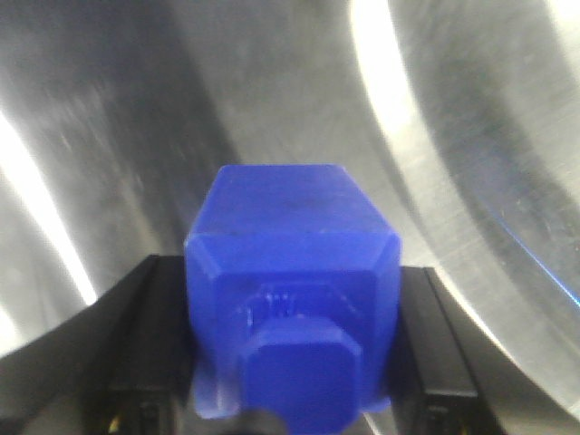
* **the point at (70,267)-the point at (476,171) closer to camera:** the point at (70,267)
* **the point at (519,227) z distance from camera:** 0.297 m
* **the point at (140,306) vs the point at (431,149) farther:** the point at (431,149)
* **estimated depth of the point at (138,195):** 0.244 m
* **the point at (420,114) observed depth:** 0.287 m
